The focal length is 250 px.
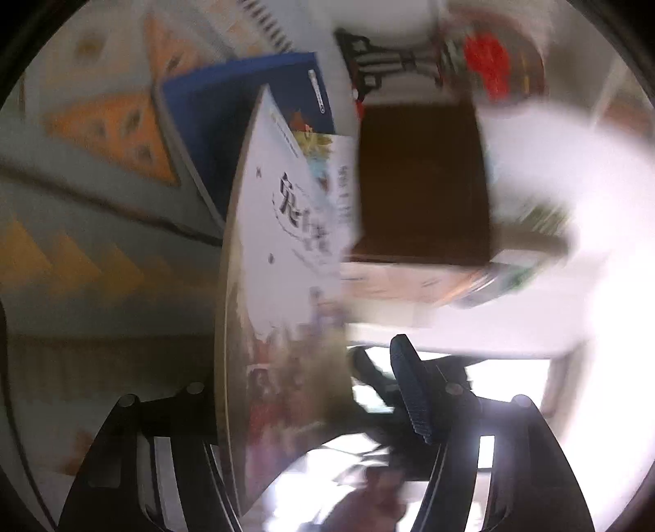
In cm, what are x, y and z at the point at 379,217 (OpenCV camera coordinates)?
(9.4, -9.7, 42.1)

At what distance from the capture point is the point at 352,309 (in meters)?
1.773

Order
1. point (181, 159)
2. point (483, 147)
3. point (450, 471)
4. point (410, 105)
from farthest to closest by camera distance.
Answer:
1. point (410, 105)
2. point (483, 147)
3. point (181, 159)
4. point (450, 471)

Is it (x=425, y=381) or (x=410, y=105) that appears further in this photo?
(x=410, y=105)

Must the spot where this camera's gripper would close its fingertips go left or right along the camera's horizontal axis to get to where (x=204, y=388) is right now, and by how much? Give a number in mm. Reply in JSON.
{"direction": "left", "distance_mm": 42}

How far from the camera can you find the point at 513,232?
0.358m

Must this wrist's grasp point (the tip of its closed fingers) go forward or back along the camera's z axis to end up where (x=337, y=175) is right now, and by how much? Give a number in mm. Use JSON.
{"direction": "forward", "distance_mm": 174}

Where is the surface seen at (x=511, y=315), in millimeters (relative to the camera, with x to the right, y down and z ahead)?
(1257, 288, 1342)

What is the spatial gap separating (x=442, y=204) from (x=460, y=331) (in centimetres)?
140.8

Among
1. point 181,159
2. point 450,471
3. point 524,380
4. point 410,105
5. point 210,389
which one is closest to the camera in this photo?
point 450,471

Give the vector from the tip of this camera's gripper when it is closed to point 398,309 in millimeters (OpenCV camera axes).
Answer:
(504, 217, 1521)

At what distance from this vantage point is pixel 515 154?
0.489 metres

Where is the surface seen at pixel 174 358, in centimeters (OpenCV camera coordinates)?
(-8.4, 4.8, 11.6)

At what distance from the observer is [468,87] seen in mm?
304

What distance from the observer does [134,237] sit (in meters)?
0.091

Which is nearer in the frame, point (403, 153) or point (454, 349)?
point (403, 153)

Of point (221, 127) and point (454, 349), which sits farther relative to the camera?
point (454, 349)

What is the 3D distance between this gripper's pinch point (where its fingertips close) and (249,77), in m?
0.183

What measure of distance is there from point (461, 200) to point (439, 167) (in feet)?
0.254

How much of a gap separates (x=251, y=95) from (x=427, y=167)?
0.363 metres

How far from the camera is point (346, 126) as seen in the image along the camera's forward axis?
35.1cm

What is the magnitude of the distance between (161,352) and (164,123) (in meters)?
0.119

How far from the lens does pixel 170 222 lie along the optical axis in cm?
11.0

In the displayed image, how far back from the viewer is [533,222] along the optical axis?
2.376 feet

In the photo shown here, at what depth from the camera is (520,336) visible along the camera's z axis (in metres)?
1.308

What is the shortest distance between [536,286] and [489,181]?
1.508 meters

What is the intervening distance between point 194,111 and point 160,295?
0.101m
